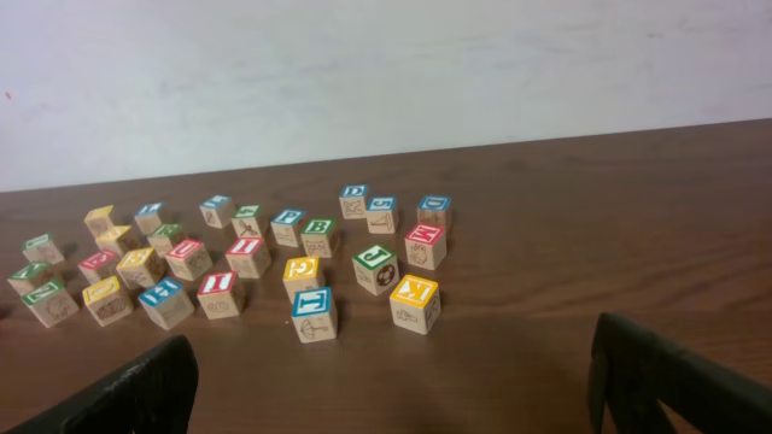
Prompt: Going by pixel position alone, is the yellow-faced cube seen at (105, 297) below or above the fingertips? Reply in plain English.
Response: In the image, the yellow-faced cube seen at (105, 297) is above the fingertips.

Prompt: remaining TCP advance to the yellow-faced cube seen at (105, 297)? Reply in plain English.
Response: Around 8.8 inches to go.

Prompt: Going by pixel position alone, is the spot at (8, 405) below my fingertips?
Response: Yes.

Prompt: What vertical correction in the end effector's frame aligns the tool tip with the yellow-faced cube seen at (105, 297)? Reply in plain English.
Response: It's 5.8 inches down.

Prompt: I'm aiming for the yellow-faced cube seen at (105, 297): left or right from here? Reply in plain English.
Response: From what I can see, left.

